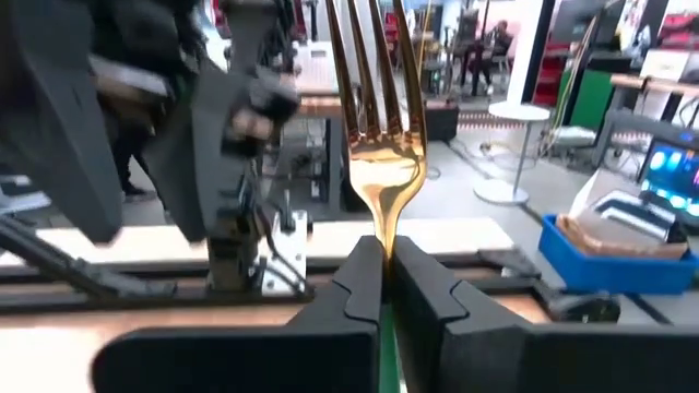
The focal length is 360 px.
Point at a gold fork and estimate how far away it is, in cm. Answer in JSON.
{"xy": [387, 149], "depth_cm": 10.9}
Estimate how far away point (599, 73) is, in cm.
330.5
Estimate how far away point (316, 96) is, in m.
1.71
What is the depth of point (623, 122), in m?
2.94
